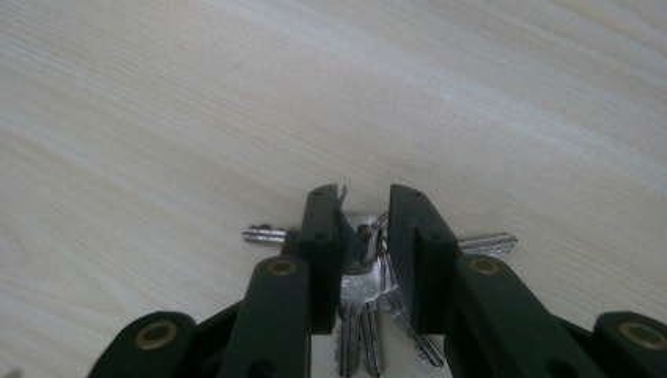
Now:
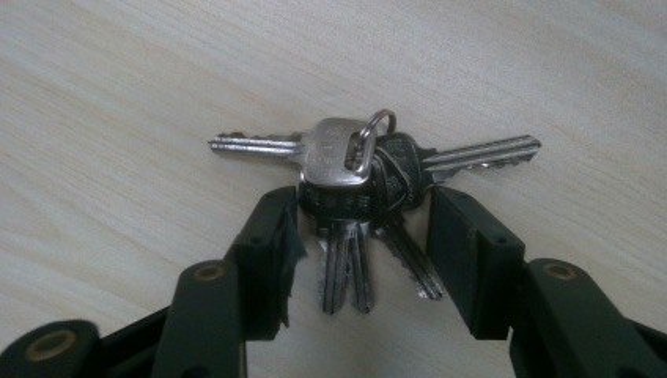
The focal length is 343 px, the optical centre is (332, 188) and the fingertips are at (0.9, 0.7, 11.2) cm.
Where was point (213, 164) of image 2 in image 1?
[245, 250]
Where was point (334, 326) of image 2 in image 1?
out of view
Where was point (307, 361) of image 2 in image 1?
out of view
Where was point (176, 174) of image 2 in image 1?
[214, 258]
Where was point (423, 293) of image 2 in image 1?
[427, 361]
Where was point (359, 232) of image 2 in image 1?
[368, 308]
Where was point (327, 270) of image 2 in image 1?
[342, 340]
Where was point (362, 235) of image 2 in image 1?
[371, 310]
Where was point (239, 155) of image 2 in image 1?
[267, 244]
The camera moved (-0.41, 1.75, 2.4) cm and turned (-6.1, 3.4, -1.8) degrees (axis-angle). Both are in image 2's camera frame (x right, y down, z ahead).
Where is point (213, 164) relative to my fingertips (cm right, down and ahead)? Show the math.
In image 1: (245, 250)
Lens distortion: small
Without the rotation = (245, 250) rotated by (6.1, -3.4, 1.8) degrees = (223, 211)
Shift in y = 211 - 164 = 47 px
Pixels from centre = 211 - 188 = 23 px
Depth = (focal length · move down - pixels from centre · move ahead) / shift = (343 · 1.75 - 23 · 2.4) / 47 = (600.25 - 55.2) / 47 = 545.05 / 47 = 11.6 cm
Right of the camera = (x - centre x) · depth / focal length = (213 - 332) · 11.6 / 343 = -4.0 cm
Down from the camera = (y - centre y) · depth / focal length = (164 - 188) · 11.6 / 343 = -0.8 cm
From the fingertips = (right, down, depth) - fingertips = (-4.0, -0.8, 11.6) - (0.9, 0.7, 11.2) = (-4.9, -1.5, 0.4) cm
Would closing now pinch that exact spot? maybe
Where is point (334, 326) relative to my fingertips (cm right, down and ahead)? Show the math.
In image 1: out of view, so can't triangulate
Depth ≈ 12.5 cm
Right of the camera = (x - centre x) · depth / focal length = (334 - 332) · 12.5 / 343 = 0.1 cm
Down from the camera = (y - centre y) · depth / focal length = (326 - 188) · 12.5 / 343 = 5.0 cm
From the fingertips = (right, down, depth) - fingertips = (0.1, 5.0, 12.5) - (0.9, 0.7, 11.2) = (-0.8, 4.3, 1.3) cm
Would closing now pinch that exact spot? no
